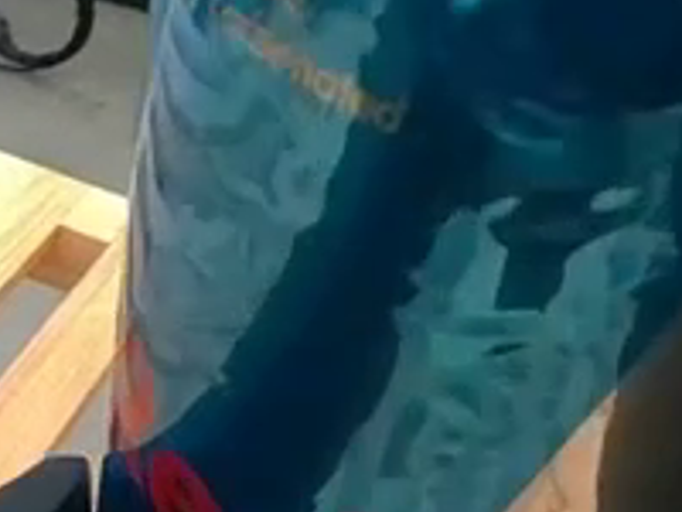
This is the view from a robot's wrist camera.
For the surface at x=134, y=93 and the surface at x=257, y=32, how much farther from the camera is the first? Use millimeters. Number only.
2123
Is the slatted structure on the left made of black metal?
No, it's light-coloured wood.
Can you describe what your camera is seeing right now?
A shiny blue and teal object with a wavy, patchy pattern fills most of the view, very close to the camera, with some blurry pale lettering near its top and red marks low on its left side. Behind it on the left is a light wooden slatted structure over a grey floor. A dark curved item shows in the top left corner, and there are dark shapes at the bottom left and right edges.
